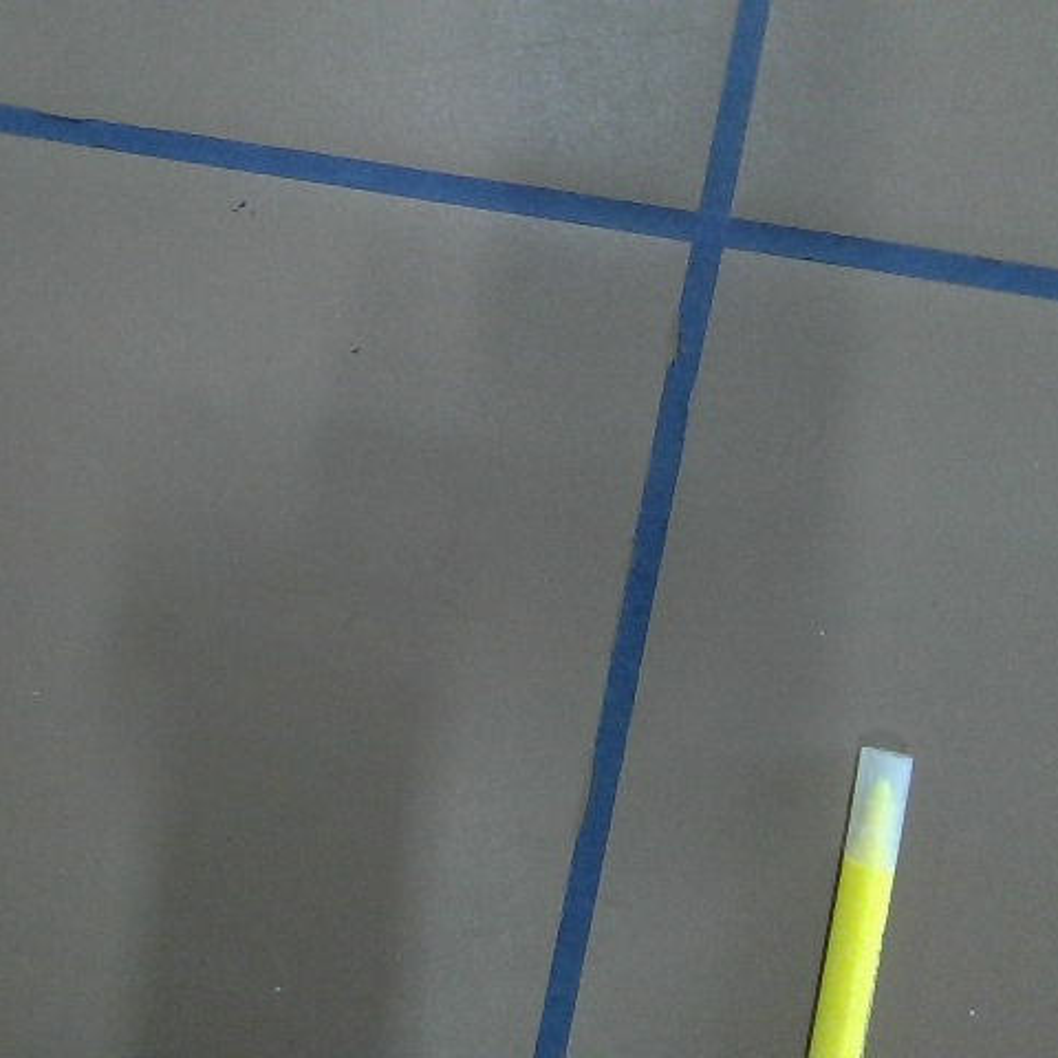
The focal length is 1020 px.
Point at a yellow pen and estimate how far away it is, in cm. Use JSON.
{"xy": [858, 904], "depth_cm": 32.8}
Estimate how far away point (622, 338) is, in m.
0.34
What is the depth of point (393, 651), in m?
0.34
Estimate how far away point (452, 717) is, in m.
0.34
